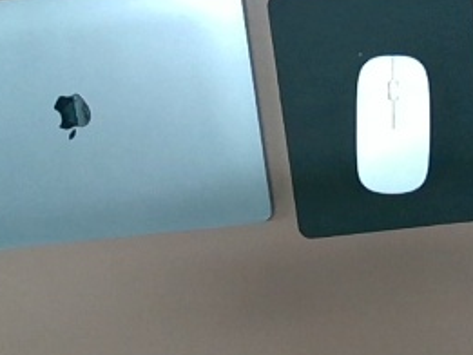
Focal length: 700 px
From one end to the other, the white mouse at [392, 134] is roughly 11cm.
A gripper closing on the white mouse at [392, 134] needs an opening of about 6cm.
